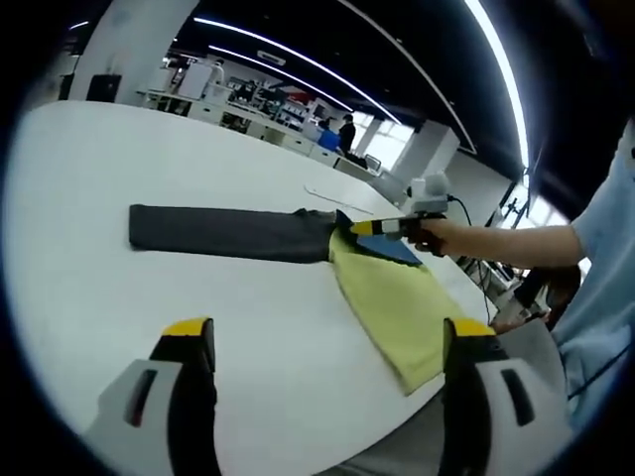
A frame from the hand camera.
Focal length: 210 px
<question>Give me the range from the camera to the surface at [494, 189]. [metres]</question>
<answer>3.74 m</answer>
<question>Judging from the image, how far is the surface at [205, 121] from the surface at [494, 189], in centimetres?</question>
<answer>567 cm</answer>
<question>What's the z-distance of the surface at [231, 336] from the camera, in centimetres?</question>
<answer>16 cm</answer>
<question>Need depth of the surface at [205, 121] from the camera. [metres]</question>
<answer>1.71 m</answer>
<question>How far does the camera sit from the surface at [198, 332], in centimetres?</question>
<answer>8 cm</answer>
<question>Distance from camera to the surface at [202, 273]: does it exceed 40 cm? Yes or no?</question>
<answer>no</answer>
